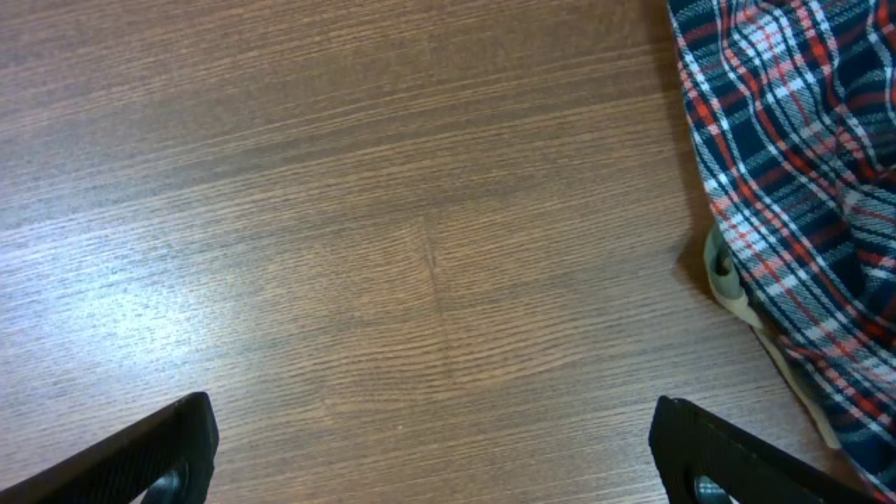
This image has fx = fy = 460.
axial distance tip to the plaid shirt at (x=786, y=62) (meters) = 0.195
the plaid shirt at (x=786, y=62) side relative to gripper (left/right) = right
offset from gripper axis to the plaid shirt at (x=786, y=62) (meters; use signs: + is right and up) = (0.185, 0.063)
